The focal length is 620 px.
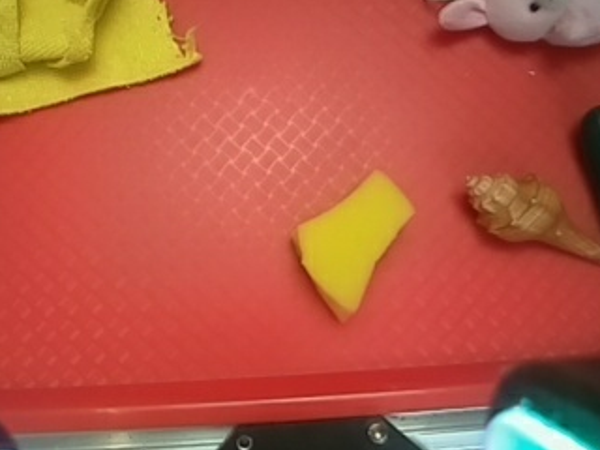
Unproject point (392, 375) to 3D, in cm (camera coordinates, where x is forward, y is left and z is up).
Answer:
(29.3, -4.4, -7.1)

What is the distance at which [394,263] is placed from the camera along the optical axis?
0.992 ft

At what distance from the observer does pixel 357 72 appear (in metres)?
0.311

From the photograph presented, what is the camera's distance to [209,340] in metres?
0.290

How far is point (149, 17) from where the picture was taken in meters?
0.303

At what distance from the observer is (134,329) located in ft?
0.943

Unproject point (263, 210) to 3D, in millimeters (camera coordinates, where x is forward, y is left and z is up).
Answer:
(299, 17, 7)

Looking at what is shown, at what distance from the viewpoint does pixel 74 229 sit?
0.290 metres

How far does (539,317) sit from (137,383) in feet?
0.644

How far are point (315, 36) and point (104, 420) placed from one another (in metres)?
0.211

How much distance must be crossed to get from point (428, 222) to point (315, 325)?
0.075 meters

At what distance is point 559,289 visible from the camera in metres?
0.307

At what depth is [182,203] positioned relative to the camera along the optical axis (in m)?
0.296

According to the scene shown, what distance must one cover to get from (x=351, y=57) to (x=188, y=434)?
19.9 cm

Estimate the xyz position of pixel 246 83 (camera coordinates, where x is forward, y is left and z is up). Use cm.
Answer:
(30.6, 2.6, 7.0)

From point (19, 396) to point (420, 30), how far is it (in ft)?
0.867

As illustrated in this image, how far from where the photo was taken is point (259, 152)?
0.302 m

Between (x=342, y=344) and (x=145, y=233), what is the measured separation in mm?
108
